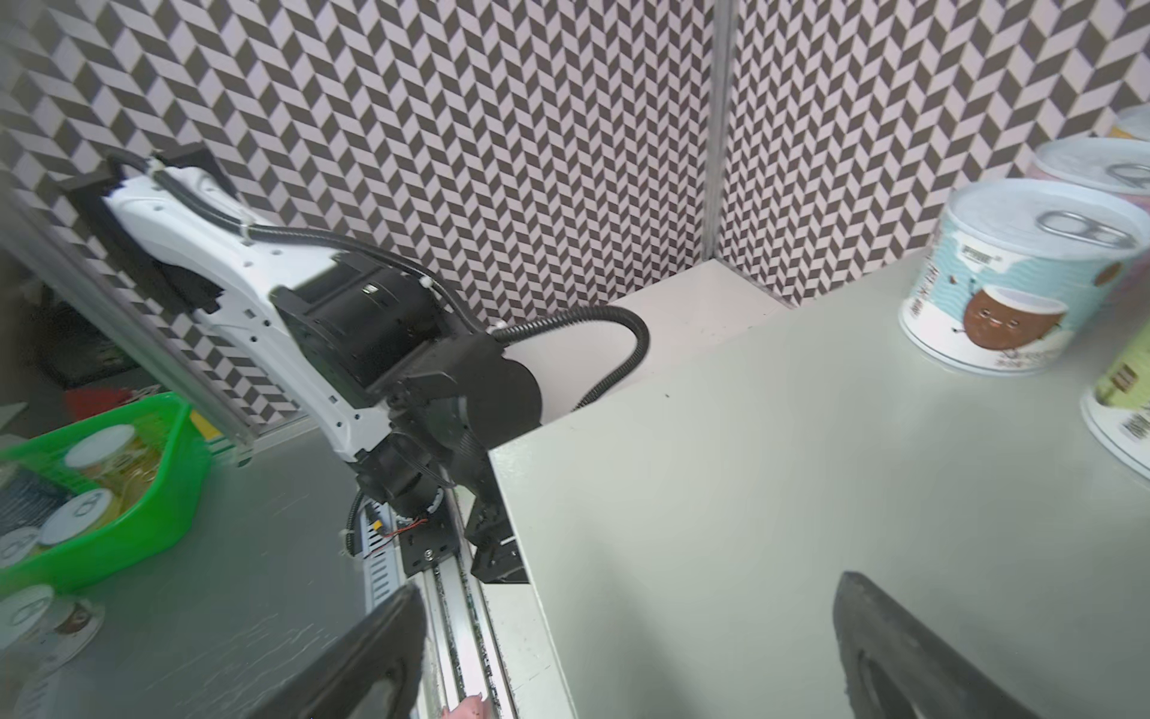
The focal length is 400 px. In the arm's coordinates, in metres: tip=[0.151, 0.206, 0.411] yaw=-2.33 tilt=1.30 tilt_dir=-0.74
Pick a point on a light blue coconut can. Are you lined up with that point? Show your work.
Light blue coconut can: at (1032, 248)
Spot straight below the gripper: (612, 668)
Offset right in the picture ≈ 0.177 m
Offset up in the picture ≈ 0.114 m
Picture right, in the arm's axes = (cos(yaw), sin(yaw)) = (cos(-2.33), sin(-2.33)) = (-0.688, -0.725)
Picture up, in the arm's axes = (-sin(yaw), cos(yaw)) = (0.725, -0.688)
Move = offset right × picture right + offset up × picture up = 0.177 × (-0.688, -0.725) + 0.114 × (0.725, -0.688) = (-0.039, -0.207) m
Target = tip + move = (0.151, 0.206) + (-0.039, -0.207) = (0.112, -0.001) m
Distance to move = √((-0.039)² + (-0.207)²) = 0.211 m
Lined up (within 0.02 m)? 0.211 ≥ 0.02, so no
